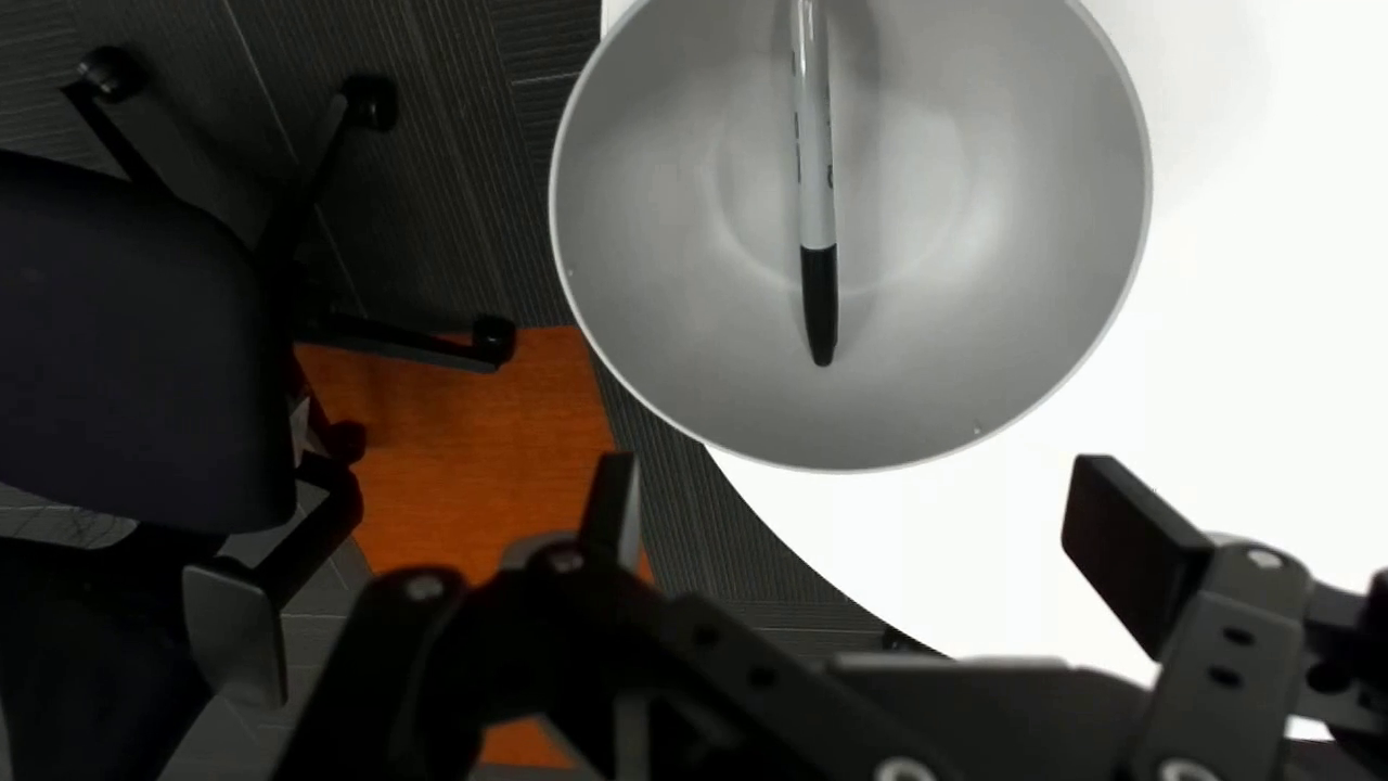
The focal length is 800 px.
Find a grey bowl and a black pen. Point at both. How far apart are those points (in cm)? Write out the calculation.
Grey bowl: pixel (975, 358), depth ≈ 28.6 cm
Black pen: pixel (815, 184), depth ≈ 28.2 cm
Gap in the image plane ≈ 8.4 cm
Depth gap = 28.6 - 28.2 = 0.4 cm
Straight-line distance = sqrt(gap in the image plane^2 + depth gap^2) = sqrt(8.4^2 + 0.4^2) = 8.4 cm
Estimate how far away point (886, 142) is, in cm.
29.0
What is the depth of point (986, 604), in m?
0.432
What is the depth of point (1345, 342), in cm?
30.8
